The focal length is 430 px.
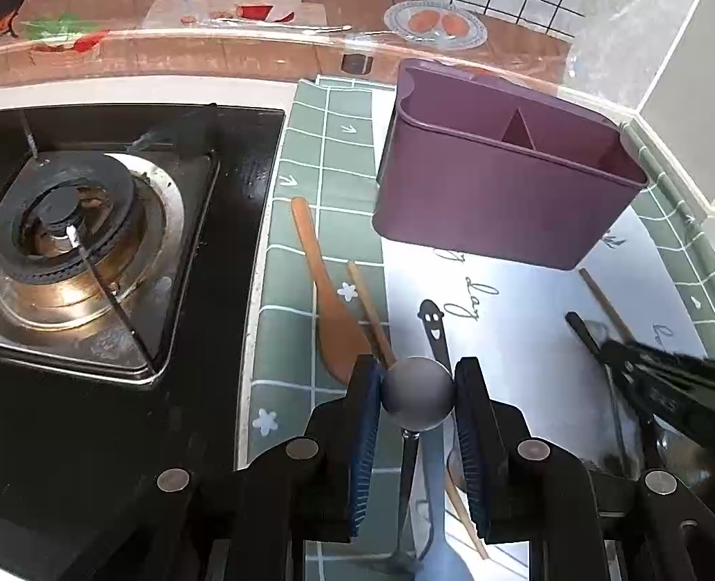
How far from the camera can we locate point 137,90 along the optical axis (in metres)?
0.390

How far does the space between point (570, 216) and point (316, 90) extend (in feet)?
0.981

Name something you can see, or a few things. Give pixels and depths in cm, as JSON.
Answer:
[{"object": "wooden spatula", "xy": [331, 313], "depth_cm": 26.4}, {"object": "purple divided utensil holder", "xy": [502, 182], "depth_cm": 25.7}, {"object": "thin metal utensil", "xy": [416, 392], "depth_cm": 11.6}, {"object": "gas stove", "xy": [68, 245], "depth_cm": 23.0}]

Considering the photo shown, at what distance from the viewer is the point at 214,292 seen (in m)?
0.260

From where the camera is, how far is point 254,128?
0.368 m

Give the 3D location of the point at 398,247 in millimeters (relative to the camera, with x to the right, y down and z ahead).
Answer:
(31, -32, 313)

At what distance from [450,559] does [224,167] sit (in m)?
0.319

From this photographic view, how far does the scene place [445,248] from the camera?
317 millimetres

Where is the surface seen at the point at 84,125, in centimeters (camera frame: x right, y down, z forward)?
(-27.9, -15.4, 33.8)

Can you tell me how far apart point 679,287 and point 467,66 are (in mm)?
340

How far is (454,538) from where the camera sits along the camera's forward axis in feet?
0.641

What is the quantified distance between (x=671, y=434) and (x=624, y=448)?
51 millimetres

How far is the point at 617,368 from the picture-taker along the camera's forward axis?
0.815 ft

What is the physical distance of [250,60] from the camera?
0.412 meters

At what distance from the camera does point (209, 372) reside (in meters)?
0.230

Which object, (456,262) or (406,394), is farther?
(456,262)

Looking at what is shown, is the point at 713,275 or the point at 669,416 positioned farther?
the point at 713,275

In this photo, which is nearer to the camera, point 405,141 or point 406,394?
point 406,394
